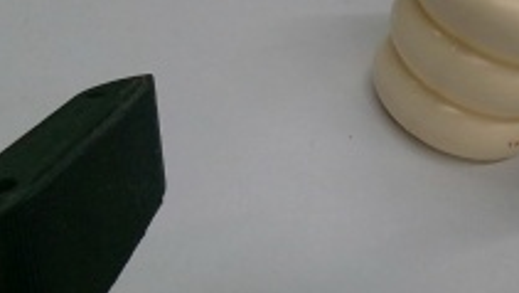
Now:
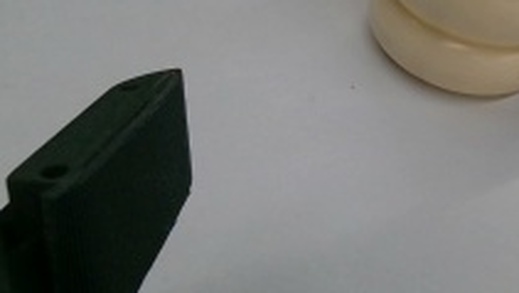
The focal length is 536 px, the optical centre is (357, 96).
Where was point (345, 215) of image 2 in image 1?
[333, 259]
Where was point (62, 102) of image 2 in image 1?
hidden
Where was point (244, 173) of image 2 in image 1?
[242, 208]
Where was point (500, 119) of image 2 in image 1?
[485, 183]
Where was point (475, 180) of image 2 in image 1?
[458, 240]
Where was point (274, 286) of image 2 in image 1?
out of view
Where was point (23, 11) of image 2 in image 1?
[46, 26]
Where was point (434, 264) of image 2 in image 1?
out of view
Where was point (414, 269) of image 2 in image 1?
out of view
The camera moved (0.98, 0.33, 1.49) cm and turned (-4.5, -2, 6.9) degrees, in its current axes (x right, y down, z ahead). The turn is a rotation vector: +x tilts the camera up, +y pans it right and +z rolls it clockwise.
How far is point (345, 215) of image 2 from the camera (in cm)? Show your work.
In image 1: (333, 259)
Lens distortion: small
Without the rotation = (333, 259) rotated by (4.5, 2, -6.9) degrees = (369, 215)
Shift in x = 369 - 345 = 24 px
Pixels from centre = 369 - 357 = 12 px
Depth = (focal length × move right - pixels from centre × move ahead) / shift = (536 × 0.98 - 12 × 1.49) / 24 = (525.28 - 17.88) / 24 = 507.4 / 24 = 21.1 cm
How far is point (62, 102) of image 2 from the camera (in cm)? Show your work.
In image 1: hidden, so can't triangulate
Depth by eye ≈ 22.8 cm
